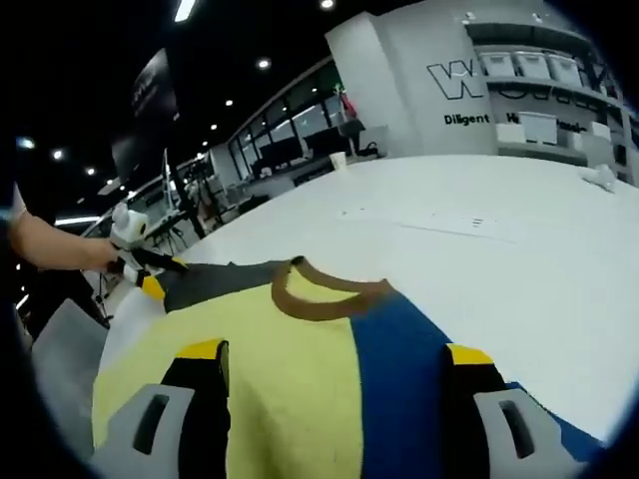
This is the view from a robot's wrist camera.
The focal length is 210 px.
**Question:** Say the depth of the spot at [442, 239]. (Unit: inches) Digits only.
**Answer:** 8.7

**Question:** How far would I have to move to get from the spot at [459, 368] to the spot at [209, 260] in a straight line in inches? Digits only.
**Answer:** 18.1

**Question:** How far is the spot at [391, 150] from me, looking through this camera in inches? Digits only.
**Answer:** 78.4

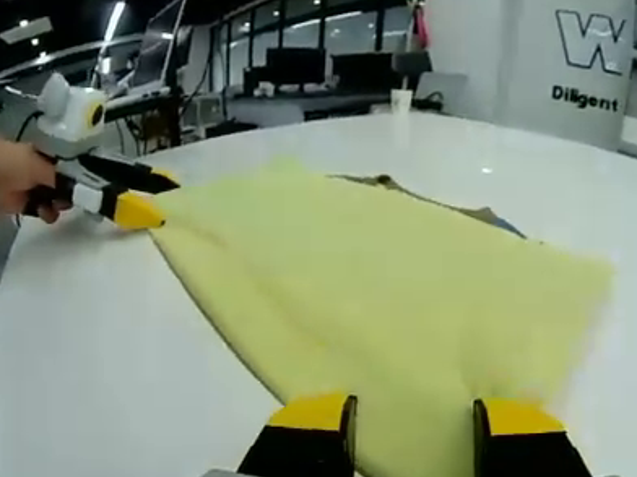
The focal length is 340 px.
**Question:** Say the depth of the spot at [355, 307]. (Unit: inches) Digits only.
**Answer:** 6.9

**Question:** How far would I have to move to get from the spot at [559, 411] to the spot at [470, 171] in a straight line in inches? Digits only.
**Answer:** 14.6

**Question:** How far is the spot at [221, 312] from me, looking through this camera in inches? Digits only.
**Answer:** 7.1

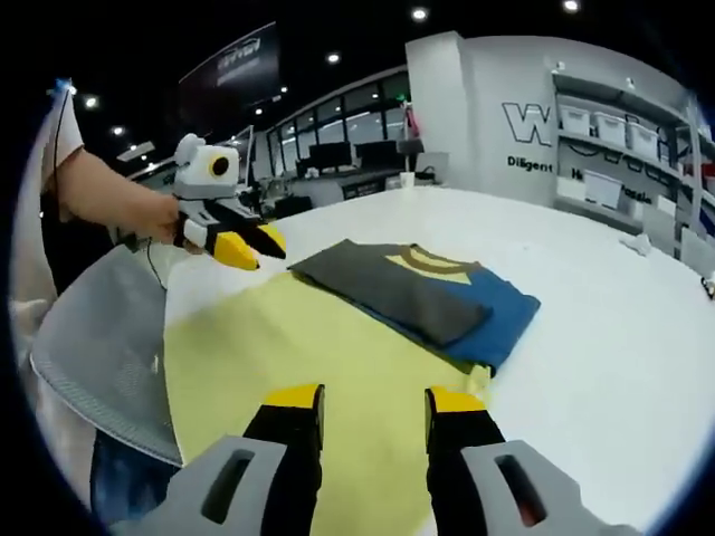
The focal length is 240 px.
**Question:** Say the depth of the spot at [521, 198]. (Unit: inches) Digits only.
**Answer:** 82.6

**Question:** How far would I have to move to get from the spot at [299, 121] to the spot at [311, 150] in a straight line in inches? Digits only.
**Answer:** 131.5

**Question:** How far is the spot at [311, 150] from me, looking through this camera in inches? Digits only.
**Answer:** 101.8

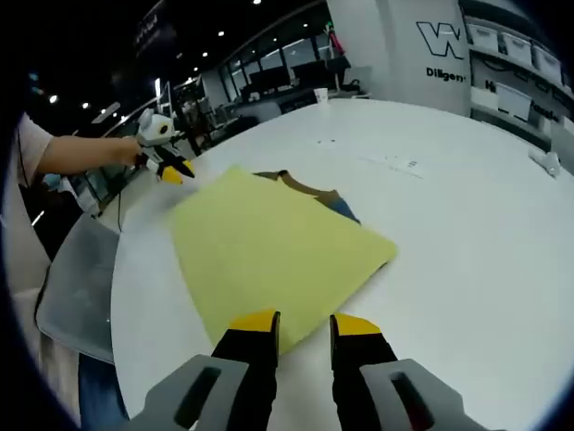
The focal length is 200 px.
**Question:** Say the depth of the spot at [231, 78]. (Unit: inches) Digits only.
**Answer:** 200.5

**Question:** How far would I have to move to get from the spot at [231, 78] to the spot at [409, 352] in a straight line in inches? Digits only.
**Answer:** 278.1

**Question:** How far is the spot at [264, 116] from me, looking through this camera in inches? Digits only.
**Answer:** 91.1

